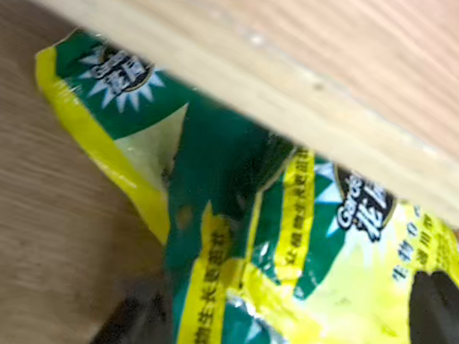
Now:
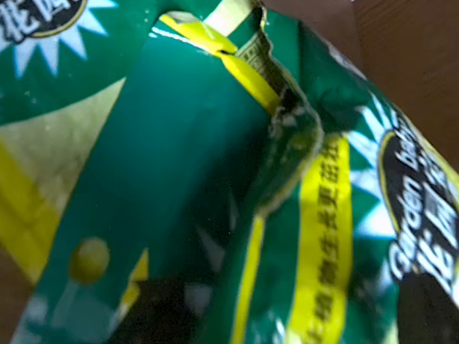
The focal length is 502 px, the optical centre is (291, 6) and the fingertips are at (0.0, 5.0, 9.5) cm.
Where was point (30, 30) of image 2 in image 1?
[124, 87]
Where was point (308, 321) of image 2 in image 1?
[287, 247]
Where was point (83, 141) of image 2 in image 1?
[155, 148]
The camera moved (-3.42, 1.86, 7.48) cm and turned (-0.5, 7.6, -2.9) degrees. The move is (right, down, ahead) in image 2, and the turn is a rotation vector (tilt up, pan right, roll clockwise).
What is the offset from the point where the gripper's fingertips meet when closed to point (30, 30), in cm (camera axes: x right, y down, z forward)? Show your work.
Same point in image 1: (124, 87)
Lens distortion: small, but non-square pixels can throw off triangulation
Depth by eye ≈ 10.3 cm
Right of the camera = (x − centre x) × depth ÷ focal length = (30 − 291) × 10.3 ÷ 502 = -5.4 cm
Down from the camera = (y − centre y) × depth ÷ focal length = (30 − 6) × 10.3 ÷ 502 = 0.5 cm
Offset = (right, down, depth) − fingertips = (-5.4, 0.5, 10.3) − (0.0, 5.0, 9.5) = (-5.4, -4.5, 0.8) cm
If I closed now, would that point be between the fingertips? no
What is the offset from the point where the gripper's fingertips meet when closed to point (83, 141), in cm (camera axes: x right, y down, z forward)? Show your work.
Same point in image 1: (155, 148)
Lens distortion: small, but non-square pixels can throw off triangulation
Depth by eye ≈ 10.3 cm
Right of the camera ≈ -4.2 cm
Down from the camera ≈ 2.6 cm
Offset = (right, down, depth) − fingertips = (-4.2, 2.6, 10.3) − (0.0, 5.0, 9.5) = (-4.2, -2.4, 0.8) cm
If I closed now, would that point be between the fingertips? no
